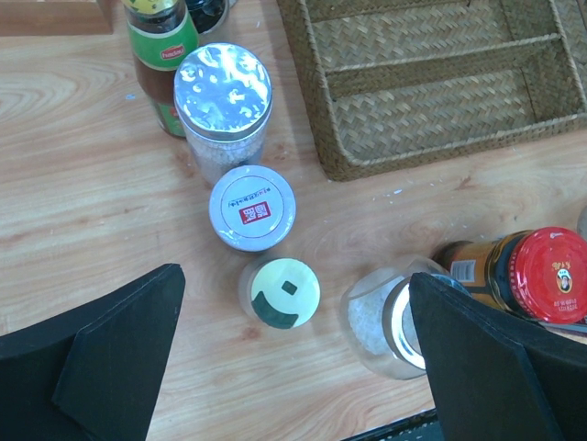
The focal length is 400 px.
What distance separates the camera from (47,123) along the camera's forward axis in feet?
1.18

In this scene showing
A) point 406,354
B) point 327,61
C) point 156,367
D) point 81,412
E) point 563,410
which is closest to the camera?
point 563,410

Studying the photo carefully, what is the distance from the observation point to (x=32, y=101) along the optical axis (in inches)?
14.13

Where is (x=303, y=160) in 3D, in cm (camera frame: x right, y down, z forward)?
(0.9, -5.8, 38.8)

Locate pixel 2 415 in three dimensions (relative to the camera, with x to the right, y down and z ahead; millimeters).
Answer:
(-46, 31, 61)

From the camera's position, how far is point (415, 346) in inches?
10.82

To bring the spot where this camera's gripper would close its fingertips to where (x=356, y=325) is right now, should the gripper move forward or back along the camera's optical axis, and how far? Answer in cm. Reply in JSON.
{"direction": "forward", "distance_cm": 14.2}

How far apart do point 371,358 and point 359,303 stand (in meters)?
0.04

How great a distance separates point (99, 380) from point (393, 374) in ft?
0.79

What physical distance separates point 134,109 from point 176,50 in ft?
0.51

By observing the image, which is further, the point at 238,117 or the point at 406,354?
the point at 406,354

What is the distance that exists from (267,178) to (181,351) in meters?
0.18

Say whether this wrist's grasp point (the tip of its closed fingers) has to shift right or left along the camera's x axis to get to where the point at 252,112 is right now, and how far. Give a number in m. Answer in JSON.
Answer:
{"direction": "left", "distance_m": 0.024}

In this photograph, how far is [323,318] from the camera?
37.1cm

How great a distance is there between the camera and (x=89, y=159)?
35.9 cm

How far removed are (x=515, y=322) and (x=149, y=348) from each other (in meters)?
0.10

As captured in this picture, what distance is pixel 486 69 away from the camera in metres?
0.42

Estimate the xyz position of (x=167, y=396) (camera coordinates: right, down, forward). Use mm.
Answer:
(-110, 153, 343)

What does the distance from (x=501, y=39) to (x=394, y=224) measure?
247 mm

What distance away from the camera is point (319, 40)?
0.41 metres

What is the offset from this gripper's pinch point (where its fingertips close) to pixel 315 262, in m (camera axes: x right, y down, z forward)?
(0.021, 0.020, 0.228)

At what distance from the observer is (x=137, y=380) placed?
0.11 meters

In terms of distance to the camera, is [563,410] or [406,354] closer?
[563,410]

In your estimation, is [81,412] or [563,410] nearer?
[563,410]

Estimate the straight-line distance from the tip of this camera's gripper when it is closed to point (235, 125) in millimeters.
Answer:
115

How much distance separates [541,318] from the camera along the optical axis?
0.26 meters

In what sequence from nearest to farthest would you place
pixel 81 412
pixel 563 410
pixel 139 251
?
pixel 563 410
pixel 81 412
pixel 139 251
